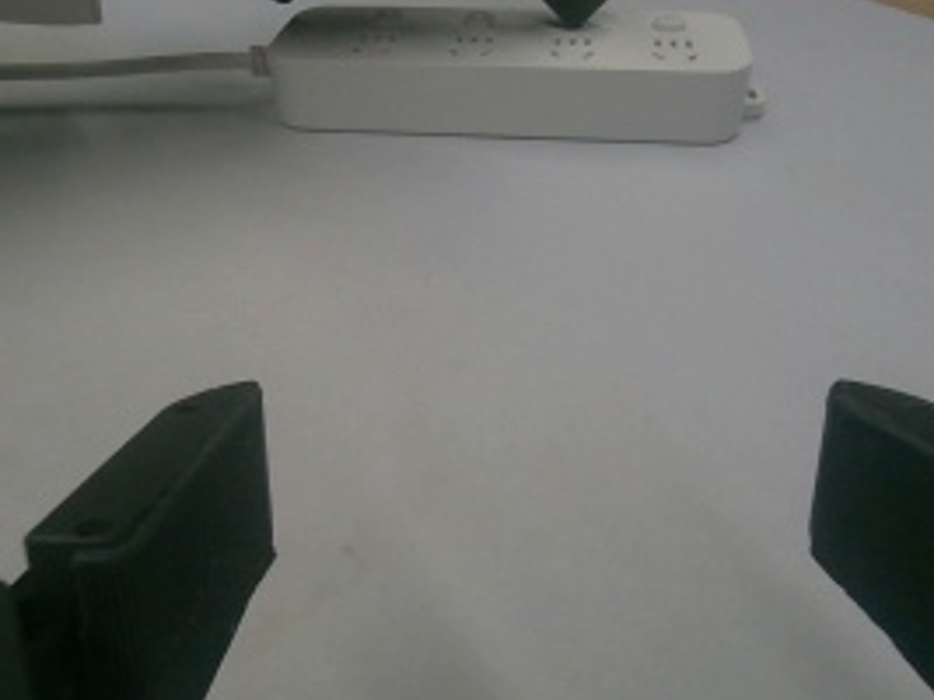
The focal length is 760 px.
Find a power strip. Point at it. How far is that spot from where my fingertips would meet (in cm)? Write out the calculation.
Where the fingertips would meet: at (520, 421), depth ≈ 11.2 cm
Power strip: at (386, 71), depth ≈ 31.1 cm
Forward = object depth - fingertip depth = 31.1 - 11.2 = 19.9 cm
Right of the fingertips ≈ -3.9 cm
Down from the fingertips ≈ -13.2 cm
Straight-line distance = √(forward² + right² + down²) = √(19.9² + (-3.9)² + (-13.2)²) = 24.2 cm
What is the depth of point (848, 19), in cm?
42.0
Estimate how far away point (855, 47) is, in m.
0.39
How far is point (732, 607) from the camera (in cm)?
16.7
